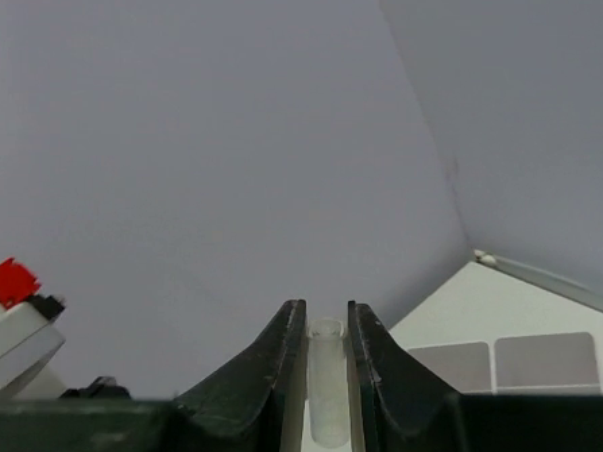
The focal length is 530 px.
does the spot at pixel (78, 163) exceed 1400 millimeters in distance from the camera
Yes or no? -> no
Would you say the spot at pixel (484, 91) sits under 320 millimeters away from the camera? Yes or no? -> no
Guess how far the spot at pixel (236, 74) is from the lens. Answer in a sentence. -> I'd estimate 648 millimeters.
